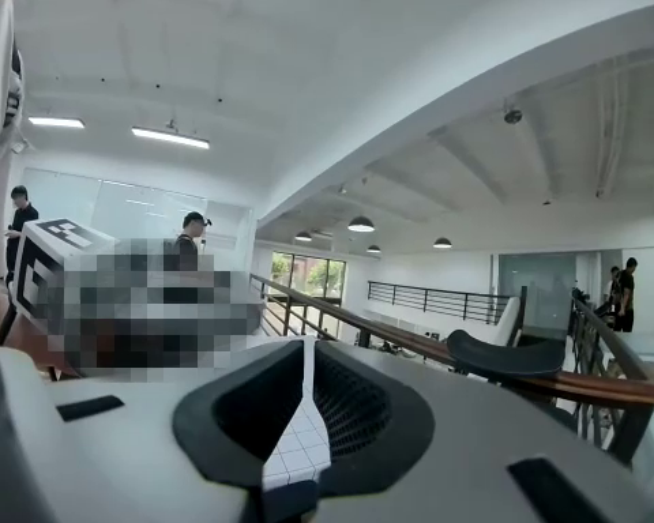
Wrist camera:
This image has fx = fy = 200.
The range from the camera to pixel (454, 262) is 599 cm.
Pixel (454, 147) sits 319 cm from the camera.
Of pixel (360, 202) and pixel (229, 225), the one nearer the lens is pixel (229, 225).
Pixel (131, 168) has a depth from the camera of 278 cm.
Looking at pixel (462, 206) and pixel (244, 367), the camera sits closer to pixel (244, 367).
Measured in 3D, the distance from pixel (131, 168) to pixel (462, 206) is 825 cm.
